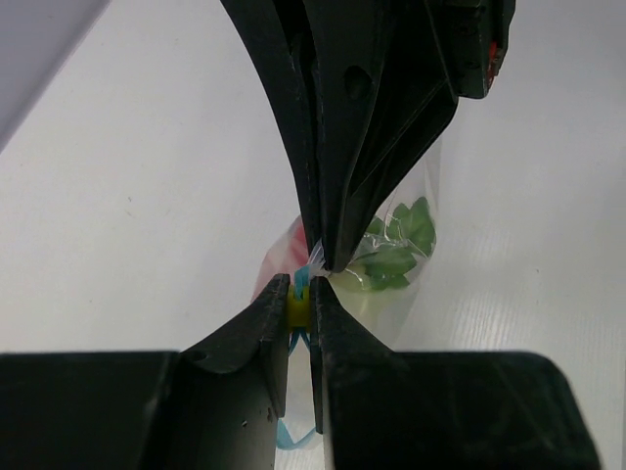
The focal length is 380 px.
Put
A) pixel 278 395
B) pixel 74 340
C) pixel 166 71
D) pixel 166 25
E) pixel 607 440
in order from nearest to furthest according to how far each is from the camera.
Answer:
pixel 278 395
pixel 607 440
pixel 74 340
pixel 166 71
pixel 166 25

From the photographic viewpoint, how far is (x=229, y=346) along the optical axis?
0.265 feet

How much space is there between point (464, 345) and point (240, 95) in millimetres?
370

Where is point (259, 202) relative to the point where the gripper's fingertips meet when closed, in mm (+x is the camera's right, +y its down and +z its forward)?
(-53, -56, 254)

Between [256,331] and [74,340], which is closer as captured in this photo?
[256,331]

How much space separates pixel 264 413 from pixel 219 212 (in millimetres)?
353

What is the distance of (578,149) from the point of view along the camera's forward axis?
40.1 centimetres

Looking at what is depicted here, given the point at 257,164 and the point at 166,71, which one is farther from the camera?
the point at 166,71

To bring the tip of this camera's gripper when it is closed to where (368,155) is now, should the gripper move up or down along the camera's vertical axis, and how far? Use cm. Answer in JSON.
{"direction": "up", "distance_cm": 4.5}

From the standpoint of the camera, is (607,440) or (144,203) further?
(144,203)

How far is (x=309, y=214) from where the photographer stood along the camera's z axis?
0.139m

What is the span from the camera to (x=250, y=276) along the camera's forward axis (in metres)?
0.372

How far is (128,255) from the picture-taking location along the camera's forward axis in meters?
0.392

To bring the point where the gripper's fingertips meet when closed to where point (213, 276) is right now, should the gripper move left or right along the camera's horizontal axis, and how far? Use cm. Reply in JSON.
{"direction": "left", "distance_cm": 9.4}

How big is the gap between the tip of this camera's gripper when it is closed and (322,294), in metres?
0.031

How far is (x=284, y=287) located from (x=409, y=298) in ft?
0.819

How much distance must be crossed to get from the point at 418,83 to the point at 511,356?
11.2 cm

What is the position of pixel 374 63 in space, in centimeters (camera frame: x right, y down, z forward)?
(1.4, -4.2, 9.1)

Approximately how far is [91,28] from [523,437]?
674 millimetres

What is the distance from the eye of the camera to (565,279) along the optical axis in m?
0.351

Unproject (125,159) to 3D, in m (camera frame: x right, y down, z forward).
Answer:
(-0.219, -0.094, 0.438)

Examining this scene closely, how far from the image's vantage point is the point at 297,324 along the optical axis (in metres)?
0.123

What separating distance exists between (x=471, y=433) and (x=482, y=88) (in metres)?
0.132

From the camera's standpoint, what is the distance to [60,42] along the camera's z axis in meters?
0.500

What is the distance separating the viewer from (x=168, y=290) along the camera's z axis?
374mm

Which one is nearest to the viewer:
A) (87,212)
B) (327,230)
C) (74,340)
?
(327,230)

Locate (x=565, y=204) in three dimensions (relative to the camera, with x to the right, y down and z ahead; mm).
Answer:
(250, -36, 379)
